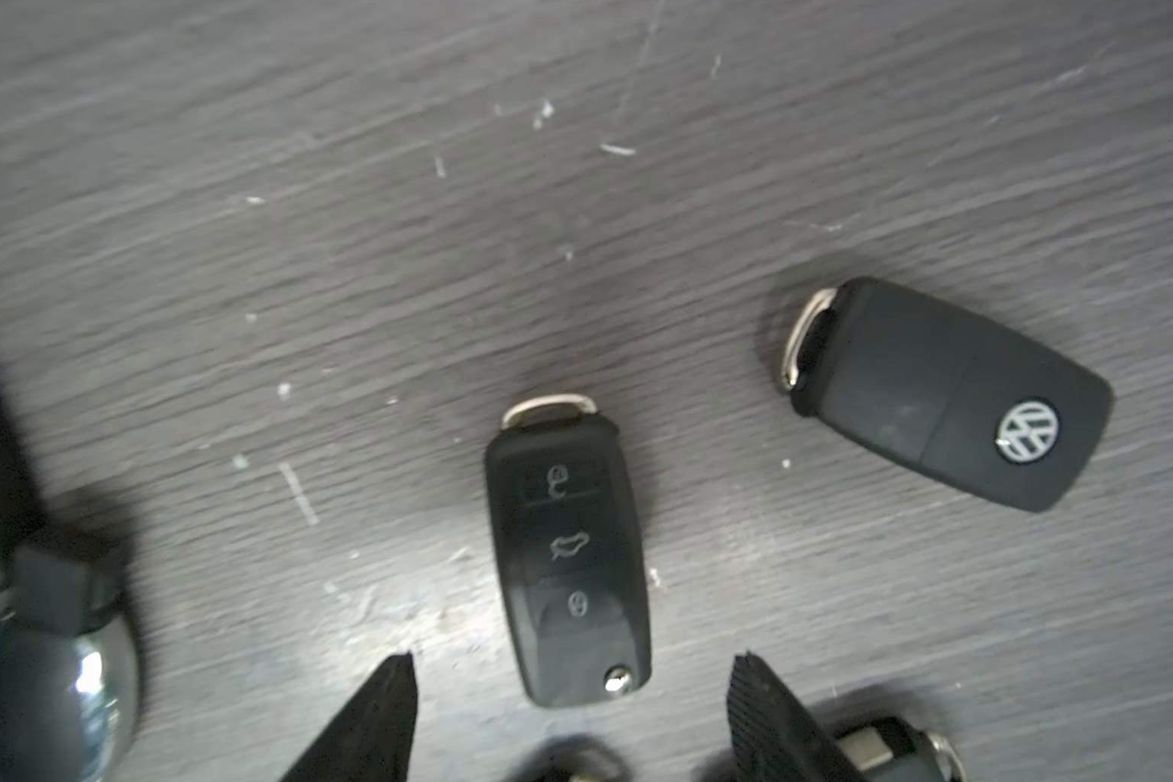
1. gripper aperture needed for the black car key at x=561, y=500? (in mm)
32 mm
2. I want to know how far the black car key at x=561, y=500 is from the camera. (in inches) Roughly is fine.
4 in
